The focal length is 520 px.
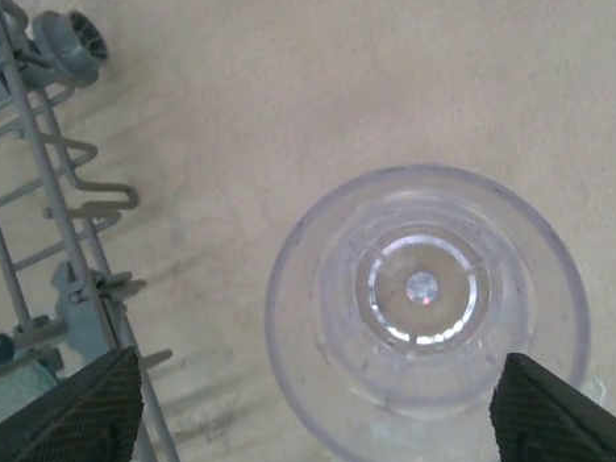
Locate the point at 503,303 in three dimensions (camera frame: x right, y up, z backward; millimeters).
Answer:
(82, -30, -217)

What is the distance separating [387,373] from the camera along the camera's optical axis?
0.23 meters

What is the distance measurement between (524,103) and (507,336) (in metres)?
0.10

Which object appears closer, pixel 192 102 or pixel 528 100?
pixel 528 100

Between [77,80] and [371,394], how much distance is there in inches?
7.58

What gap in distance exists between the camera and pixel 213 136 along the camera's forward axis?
0.806 feet

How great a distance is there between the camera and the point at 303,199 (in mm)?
236

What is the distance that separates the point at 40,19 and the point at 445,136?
183 mm

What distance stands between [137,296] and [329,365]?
3.86 inches

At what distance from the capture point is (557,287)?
0.21 meters

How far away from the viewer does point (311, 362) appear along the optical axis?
235mm

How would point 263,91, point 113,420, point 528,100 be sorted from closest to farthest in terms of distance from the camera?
point 113,420
point 528,100
point 263,91

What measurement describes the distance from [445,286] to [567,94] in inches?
3.76

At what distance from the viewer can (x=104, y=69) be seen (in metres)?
0.26

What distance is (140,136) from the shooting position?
0.833 ft

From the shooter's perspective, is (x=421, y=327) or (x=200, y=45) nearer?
(x=421, y=327)

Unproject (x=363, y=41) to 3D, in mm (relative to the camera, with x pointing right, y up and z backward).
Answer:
(25, 86, -230)

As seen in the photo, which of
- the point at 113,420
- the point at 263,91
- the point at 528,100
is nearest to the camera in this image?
the point at 113,420

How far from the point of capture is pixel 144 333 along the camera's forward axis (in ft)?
0.82

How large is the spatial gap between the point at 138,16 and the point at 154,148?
0.07 meters

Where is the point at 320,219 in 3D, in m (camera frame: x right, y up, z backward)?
(0.006, 0.006, -0.233)

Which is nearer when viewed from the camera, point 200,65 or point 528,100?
point 528,100

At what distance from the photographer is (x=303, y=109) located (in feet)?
0.78
